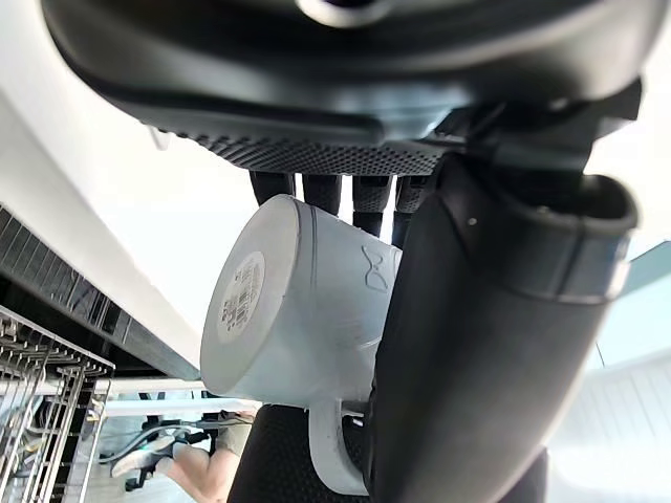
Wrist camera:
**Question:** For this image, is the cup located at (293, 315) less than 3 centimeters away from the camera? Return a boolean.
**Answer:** false

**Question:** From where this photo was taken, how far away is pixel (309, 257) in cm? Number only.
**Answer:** 8.5

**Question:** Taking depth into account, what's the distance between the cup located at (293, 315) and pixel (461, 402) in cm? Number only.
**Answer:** 4.5

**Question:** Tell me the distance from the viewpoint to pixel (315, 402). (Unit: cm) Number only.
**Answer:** 8.9

